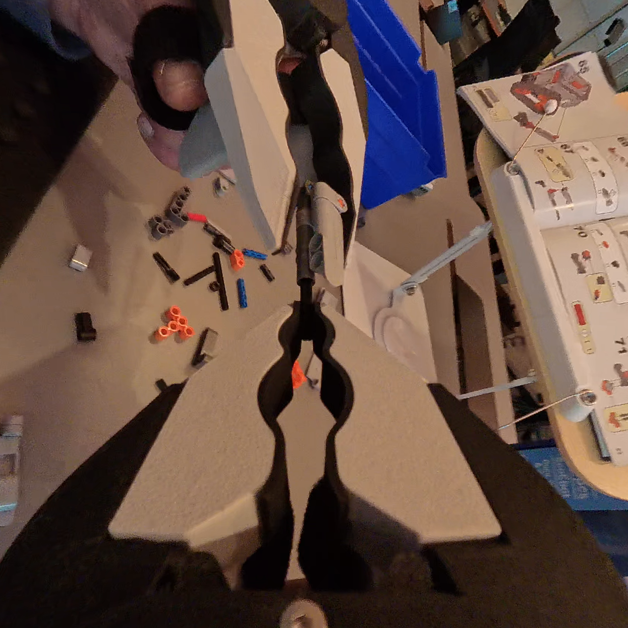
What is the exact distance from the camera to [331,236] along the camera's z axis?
147 mm

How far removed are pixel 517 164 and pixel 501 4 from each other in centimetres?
544.5

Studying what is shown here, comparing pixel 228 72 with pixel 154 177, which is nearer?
pixel 228 72

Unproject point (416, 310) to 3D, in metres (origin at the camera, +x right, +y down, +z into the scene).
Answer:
(0.132, -0.001, 0.532)

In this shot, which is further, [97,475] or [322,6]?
[322,6]

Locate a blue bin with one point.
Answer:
(389, 92)

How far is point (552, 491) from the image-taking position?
0.07 meters

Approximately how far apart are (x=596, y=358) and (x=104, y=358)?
0.34 m

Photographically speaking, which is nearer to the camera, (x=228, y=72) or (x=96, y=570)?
(x=96, y=570)

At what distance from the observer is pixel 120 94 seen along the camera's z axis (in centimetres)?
31.2

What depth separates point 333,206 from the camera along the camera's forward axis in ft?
0.50

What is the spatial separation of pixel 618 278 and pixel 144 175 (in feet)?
1.20

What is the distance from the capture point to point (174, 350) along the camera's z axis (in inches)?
10.55

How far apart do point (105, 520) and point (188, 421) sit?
0.94 inches

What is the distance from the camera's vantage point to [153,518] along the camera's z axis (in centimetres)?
6.2

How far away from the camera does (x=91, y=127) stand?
284mm

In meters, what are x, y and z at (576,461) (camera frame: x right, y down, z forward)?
(0.189, 0.108, 0.291)

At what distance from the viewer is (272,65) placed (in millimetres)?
153
